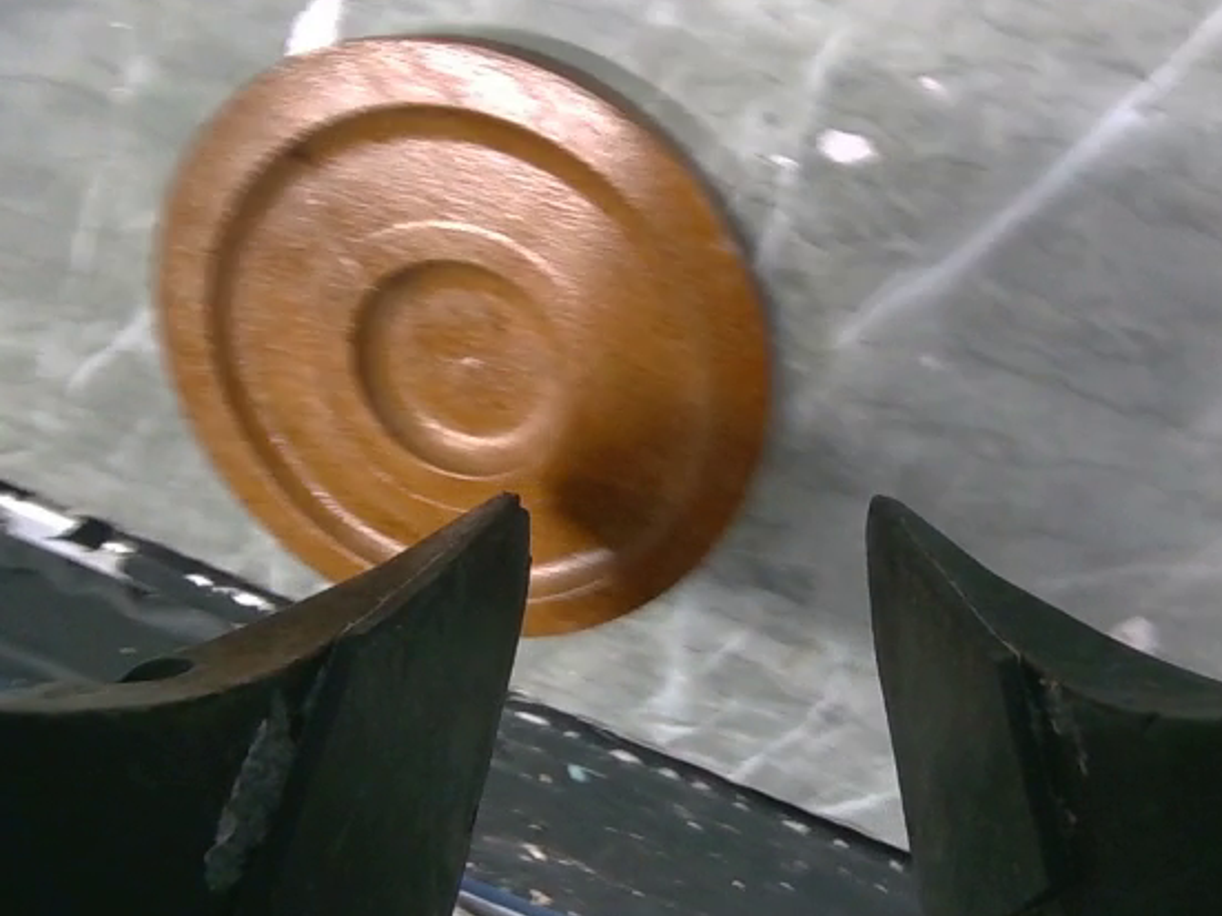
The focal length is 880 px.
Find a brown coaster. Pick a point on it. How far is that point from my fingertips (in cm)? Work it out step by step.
Where the fingertips would meet: at (695, 515), depth ≈ 14.9 cm
Brown coaster: at (451, 287), depth ≈ 15.1 cm
Forward = object depth - fingertip depth = 15.1 - 14.9 = 0.2 cm
Right of the fingertips ≈ -4.2 cm
Down from the fingertips ≈ -3.9 cm
Total distance = √(forward² + right² + down²) = √(0.2² + (-4.2)² + (-3.9)²) = 5.7 cm
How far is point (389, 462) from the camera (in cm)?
16.4
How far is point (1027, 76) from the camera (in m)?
0.13
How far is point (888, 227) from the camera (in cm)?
14.0
